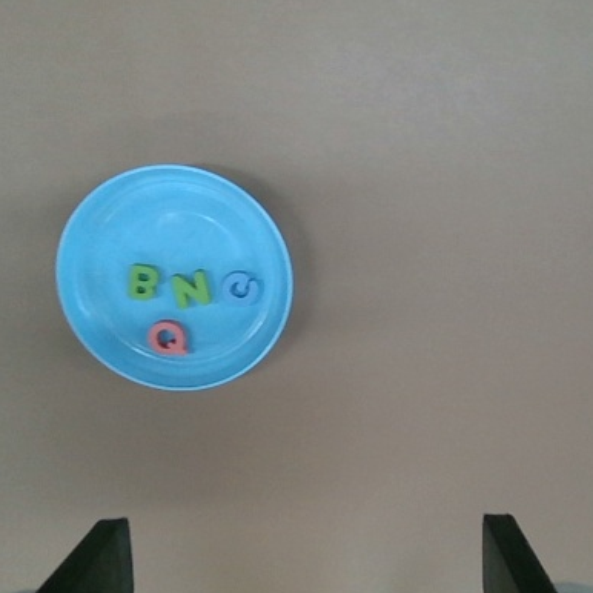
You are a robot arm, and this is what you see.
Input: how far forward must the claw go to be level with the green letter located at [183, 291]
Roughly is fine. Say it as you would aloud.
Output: thirty-seven centimetres
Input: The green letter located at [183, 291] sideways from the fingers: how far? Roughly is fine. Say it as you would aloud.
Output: left by thirteen centimetres
